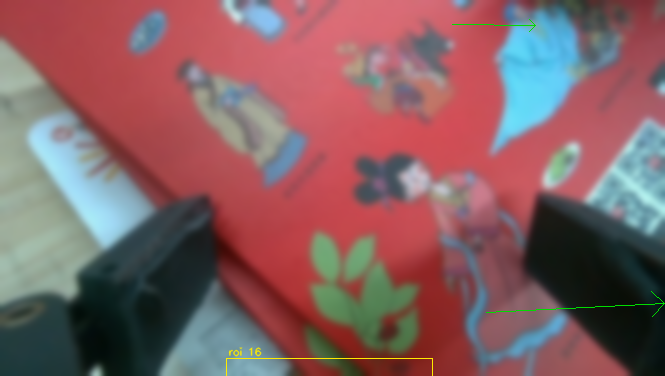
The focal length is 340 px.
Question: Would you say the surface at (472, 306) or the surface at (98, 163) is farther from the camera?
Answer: surface at (98, 163)

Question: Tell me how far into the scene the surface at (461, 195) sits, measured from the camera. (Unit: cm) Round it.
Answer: 9

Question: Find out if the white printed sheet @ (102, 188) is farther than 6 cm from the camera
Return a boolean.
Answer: True

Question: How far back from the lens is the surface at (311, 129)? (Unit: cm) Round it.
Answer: 10

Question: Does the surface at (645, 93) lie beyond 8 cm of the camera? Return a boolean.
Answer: True

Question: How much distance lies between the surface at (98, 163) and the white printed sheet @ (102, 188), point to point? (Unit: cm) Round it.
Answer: 1

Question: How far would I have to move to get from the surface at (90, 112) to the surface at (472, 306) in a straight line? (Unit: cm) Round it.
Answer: 12

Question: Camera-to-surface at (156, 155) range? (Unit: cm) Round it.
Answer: 10

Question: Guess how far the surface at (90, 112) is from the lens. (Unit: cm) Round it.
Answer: 10

